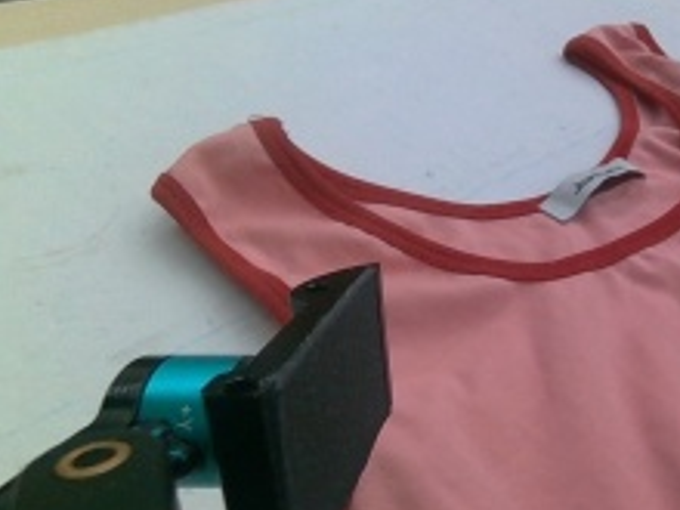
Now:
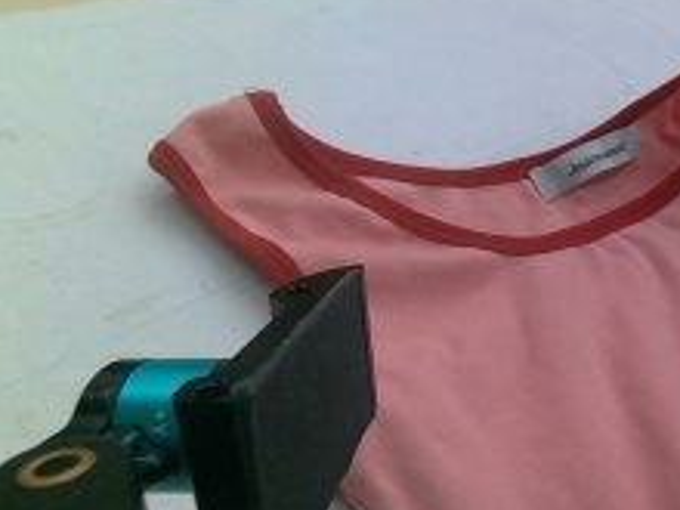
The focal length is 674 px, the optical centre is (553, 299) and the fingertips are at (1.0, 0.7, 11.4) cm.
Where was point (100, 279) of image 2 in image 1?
[104, 319]
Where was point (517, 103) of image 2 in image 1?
[531, 119]
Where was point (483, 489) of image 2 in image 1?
out of view
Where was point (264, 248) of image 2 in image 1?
[268, 283]
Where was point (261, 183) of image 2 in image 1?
[266, 214]
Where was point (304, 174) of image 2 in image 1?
[310, 203]
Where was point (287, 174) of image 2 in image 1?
[293, 204]
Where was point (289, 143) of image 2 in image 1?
[294, 171]
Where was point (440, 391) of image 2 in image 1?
[452, 432]
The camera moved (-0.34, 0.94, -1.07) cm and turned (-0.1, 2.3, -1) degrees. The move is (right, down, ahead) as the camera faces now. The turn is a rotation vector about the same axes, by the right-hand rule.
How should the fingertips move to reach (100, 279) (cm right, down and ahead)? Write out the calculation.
In image 1: (104, 319)
Lens distortion: small
With the camera's turn undone = (104, 319) rotated by (0.1, -2.3, 1) degrees = (64, 310)
Disparity in x = 64 − 100 = -36 px
Pixels from centre = 64 − 553 = -489 px
Depth = (focal length × move right − pixels from centre × move ahead) / disparity = (674 × (-0.34) − (-489) × (-1.07)) / (-36) = (-229.16 − 523.23) / (-36) = -752.39 / (-36) = 20.9 cm
Right of the camera ≈ -14.2 cm
Down from the camera ≈ -0.6 cm
Offset = (right, down, depth) − fingertips = (-14.2, -0.6, 20.9) − (1.0, 0.7, 11.4) = (-15.2, -1.3, 9.5) cm
Would closing now pinch that exact spot? no
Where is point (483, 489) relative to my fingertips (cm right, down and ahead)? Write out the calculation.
In image 1: out of view, so can't triangulate
Depth ≈ 18.9 cm
Right of the camera = (x − centre x) × depth / focal length = (483 − 553) × 18.9 / 674 = -2.0 cm
Down from the camera = (y − centre y) × depth / focal length = (489 − 299) × 18.9 / 674 = 5.3 cm
Offset = (right, down, depth) − fingertips = (-2.0, 5.3, 18.9) − (1.0, 0.7, 11.4) = (-3.0, 4.6, 7.5) cm
Would closing now pinch that exact spot? no
